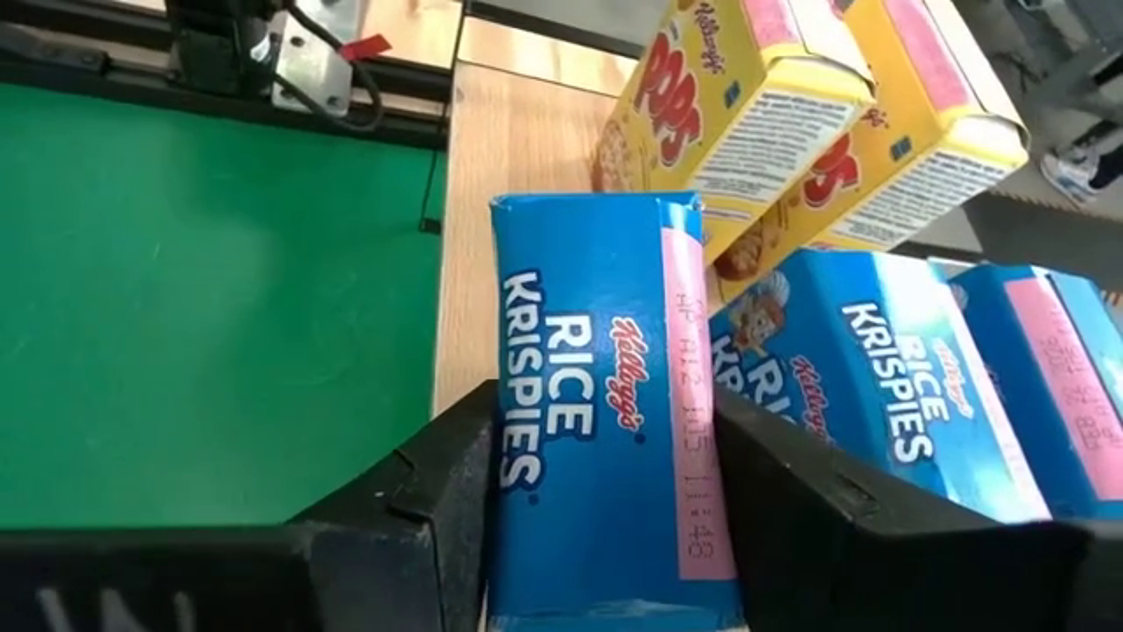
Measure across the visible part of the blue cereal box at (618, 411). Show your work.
Physical size ≈ 3.3 cm
Endpoints: (499, 411), (711, 411)
Size in the image = 711 - 499 = 212 px
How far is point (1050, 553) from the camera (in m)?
0.04
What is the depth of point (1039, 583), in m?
0.04
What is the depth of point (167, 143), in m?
0.38
